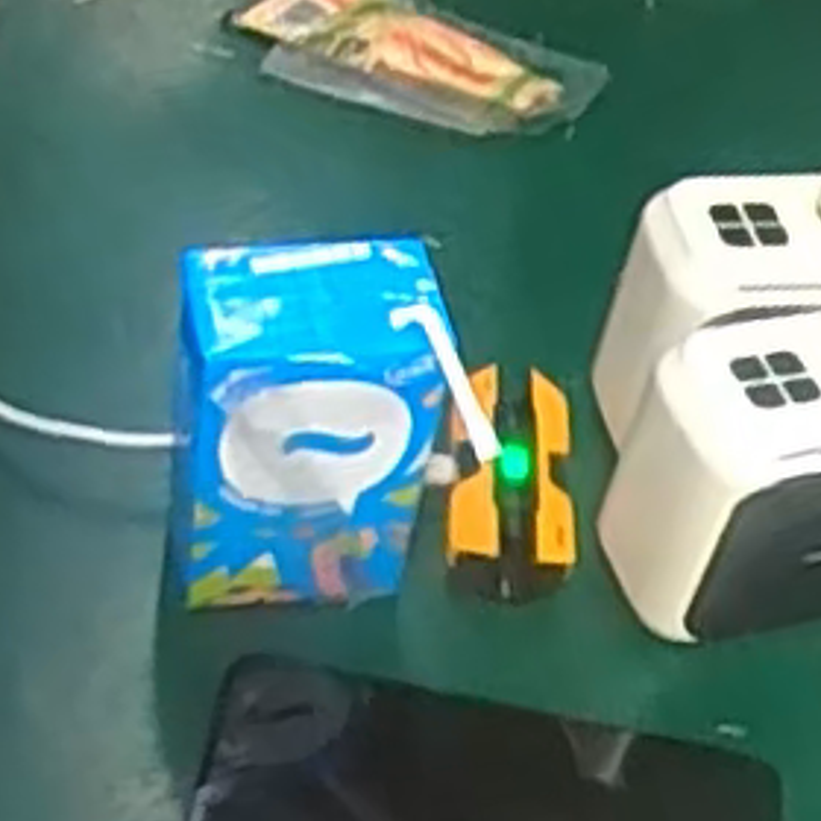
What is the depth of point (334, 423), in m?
0.434
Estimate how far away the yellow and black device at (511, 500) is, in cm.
50.9
